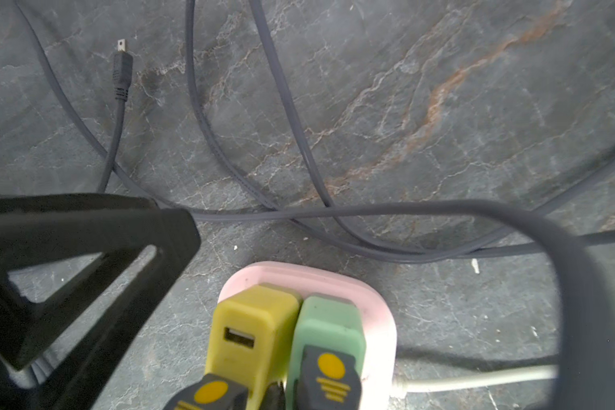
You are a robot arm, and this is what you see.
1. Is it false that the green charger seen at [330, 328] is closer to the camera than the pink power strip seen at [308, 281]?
no
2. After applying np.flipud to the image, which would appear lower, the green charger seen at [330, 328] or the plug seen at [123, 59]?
the plug
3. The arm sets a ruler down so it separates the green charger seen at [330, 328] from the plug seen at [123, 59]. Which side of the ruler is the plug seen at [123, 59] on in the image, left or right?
left
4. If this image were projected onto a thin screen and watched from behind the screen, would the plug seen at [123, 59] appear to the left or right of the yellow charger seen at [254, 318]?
right
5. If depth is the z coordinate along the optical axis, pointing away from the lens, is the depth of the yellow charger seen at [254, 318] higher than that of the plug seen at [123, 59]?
no
